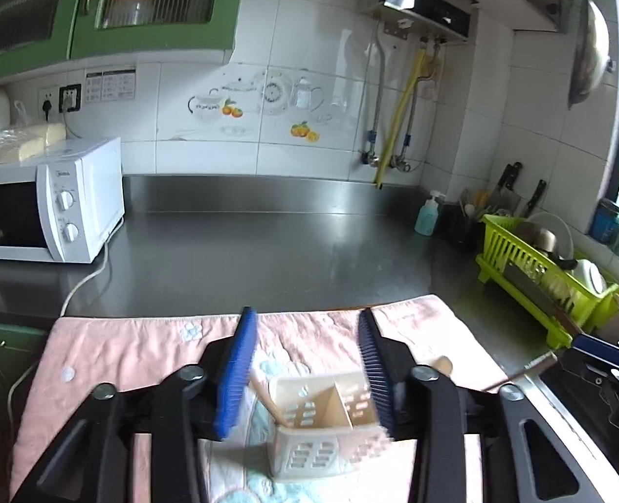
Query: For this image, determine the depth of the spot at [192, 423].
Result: 0.063 meters.
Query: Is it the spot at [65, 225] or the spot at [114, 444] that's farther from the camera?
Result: The spot at [65, 225].
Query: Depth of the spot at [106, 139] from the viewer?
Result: 0.639 meters.
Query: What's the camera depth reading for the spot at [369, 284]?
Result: 0.691 meters.
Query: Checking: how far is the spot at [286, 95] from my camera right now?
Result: 0.848 meters.
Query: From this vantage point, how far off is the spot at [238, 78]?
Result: 0.779 meters.
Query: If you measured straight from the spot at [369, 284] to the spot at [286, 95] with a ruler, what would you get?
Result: 0.621 meters.
